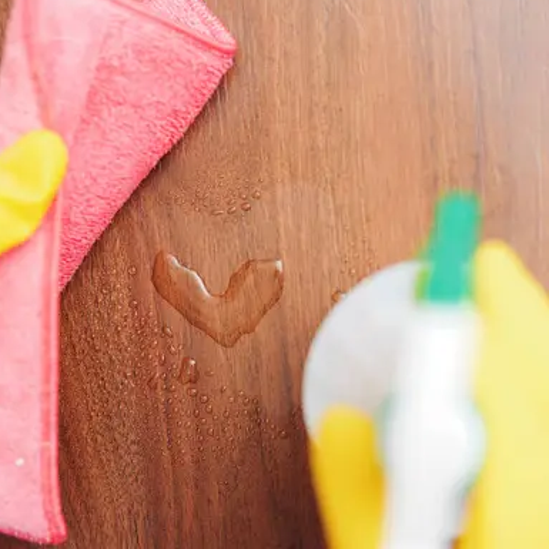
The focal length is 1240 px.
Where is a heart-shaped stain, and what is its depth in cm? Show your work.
Position in the image: (223, 305)
Opposite edges: (154, 287), (277, 301)
Size in pixels = √((277 - 154)² + (301 - 287)²) = 124 px
Physical size ≈ 5.6 cm
Depth = focal length × physical size / size in pixels = 1240 × 5.6 / 124 = 56.0 cm
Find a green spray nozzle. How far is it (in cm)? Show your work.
Position in the image: (451, 250)
Opposite edges: (441, 303), (462, 193)
Size in pixels = √((462 - 441)² + (303 - 193)²) = 112 px
Physical size ≈ 3.8 cm
Depth = focal length × physical size / size in pixels = 1240 × 3.8 / 112 = 42.1 cm
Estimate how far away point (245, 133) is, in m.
0.558
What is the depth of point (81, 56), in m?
0.527
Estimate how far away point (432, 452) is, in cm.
42.4
